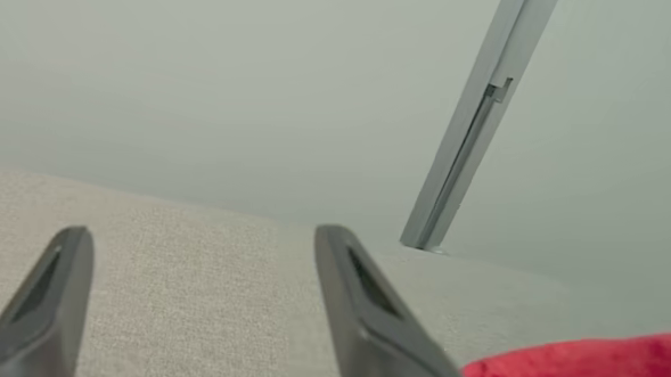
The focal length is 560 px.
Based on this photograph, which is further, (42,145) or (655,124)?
(655,124)

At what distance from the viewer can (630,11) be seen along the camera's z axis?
2.565 ft

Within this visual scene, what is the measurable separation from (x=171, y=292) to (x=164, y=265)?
0.096ft

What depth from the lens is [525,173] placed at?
862 mm

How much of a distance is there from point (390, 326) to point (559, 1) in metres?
0.773

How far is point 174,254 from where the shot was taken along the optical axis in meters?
0.391

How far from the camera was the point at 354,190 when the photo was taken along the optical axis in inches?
32.12

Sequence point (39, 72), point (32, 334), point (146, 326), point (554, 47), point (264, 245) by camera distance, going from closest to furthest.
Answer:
point (32, 334) → point (146, 326) → point (264, 245) → point (39, 72) → point (554, 47)

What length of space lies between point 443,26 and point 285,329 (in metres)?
0.511

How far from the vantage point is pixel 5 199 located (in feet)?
1.295

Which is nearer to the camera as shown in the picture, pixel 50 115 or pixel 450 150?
pixel 50 115

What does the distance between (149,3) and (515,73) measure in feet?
1.584

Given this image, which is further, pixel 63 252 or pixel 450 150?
pixel 450 150

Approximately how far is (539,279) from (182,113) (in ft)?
1.473

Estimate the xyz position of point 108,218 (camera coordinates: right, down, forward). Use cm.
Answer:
(-17.3, 2.5, 41.2)

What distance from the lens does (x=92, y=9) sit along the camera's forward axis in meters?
0.639

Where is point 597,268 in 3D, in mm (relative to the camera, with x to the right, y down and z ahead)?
(388, 120, 951)

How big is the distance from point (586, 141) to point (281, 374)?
0.675 m

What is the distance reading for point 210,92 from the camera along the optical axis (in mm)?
714

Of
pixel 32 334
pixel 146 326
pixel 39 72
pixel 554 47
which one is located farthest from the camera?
pixel 554 47

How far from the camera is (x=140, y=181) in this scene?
2.448 ft

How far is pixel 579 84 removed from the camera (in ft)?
2.672

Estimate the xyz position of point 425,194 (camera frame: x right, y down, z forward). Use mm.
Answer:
(123, 9, 843)
